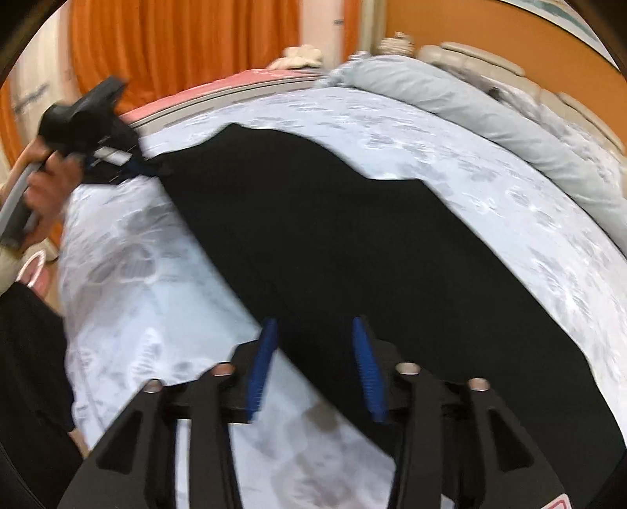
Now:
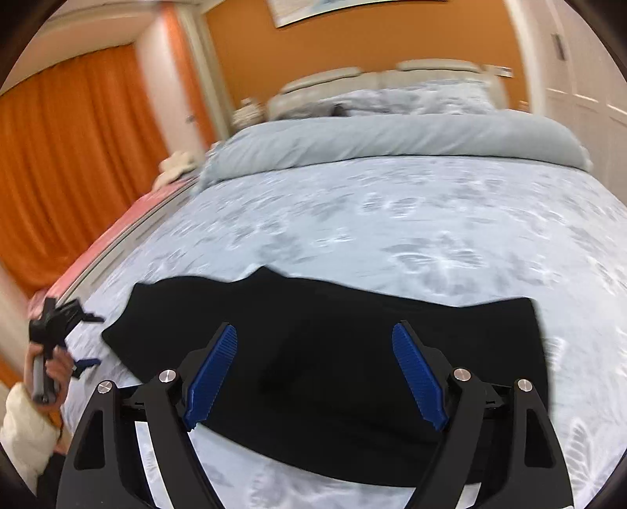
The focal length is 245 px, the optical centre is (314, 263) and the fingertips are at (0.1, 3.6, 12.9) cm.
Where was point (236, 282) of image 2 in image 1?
[375, 181]
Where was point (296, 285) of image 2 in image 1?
[452, 223]
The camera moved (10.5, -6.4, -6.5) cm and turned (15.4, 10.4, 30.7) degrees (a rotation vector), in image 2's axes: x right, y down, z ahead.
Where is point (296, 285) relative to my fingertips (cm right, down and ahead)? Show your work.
Same point in image 1: (452, 223)
Lens distortion: too large to triangulate
Depth by eye ≈ 32.1 cm
Right of the camera ≈ -2.5 cm
Down from the camera ≈ 2.8 cm
From the fingertips = (right, down, depth) − fingertips = (-2.5, 2.8, 32.1) − (0.1, 3.6, 12.9) = (-2.6, -0.8, 19.2) cm
Between the fingers? no
